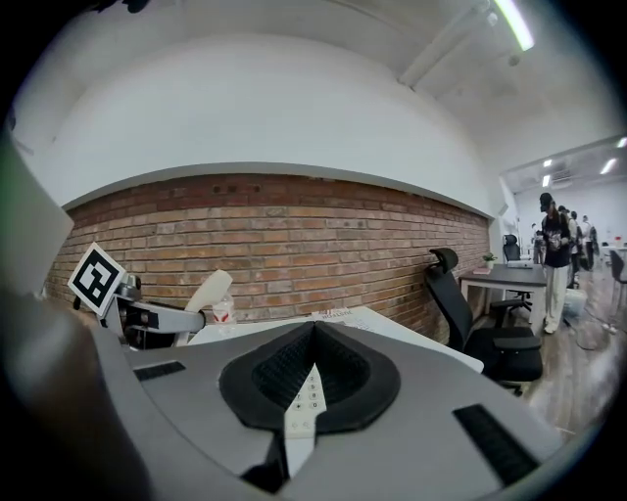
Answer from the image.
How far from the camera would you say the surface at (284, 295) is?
66.7 cm
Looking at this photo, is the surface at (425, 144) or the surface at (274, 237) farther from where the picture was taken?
the surface at (425, 144)
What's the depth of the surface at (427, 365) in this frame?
4.7 cm
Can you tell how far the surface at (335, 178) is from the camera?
71.4 cm
